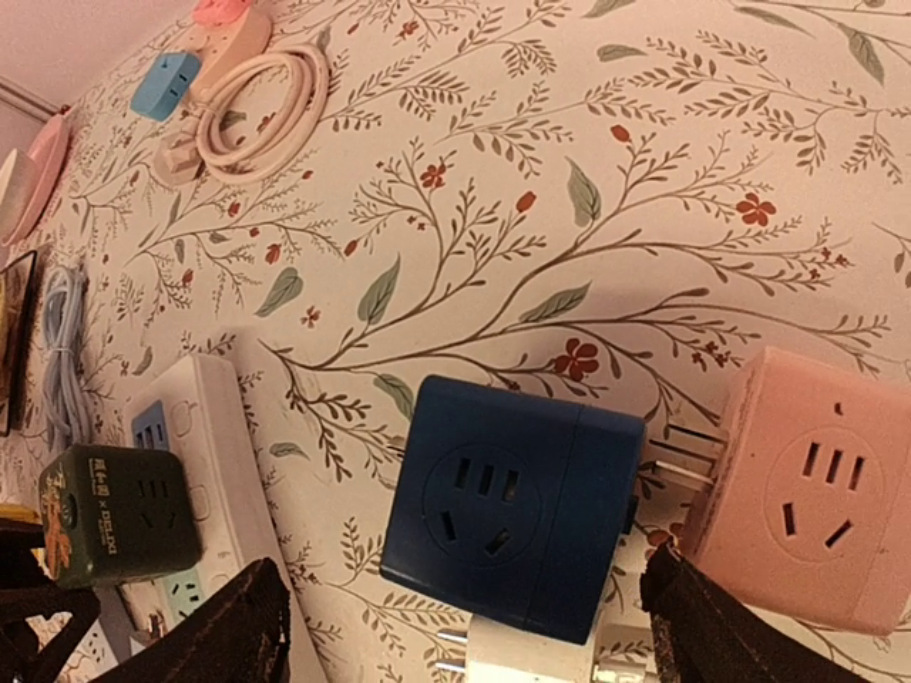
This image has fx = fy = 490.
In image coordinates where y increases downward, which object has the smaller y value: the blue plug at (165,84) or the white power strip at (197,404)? The blue plug.
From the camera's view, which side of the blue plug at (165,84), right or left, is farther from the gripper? Left.
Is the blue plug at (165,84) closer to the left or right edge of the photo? Left.
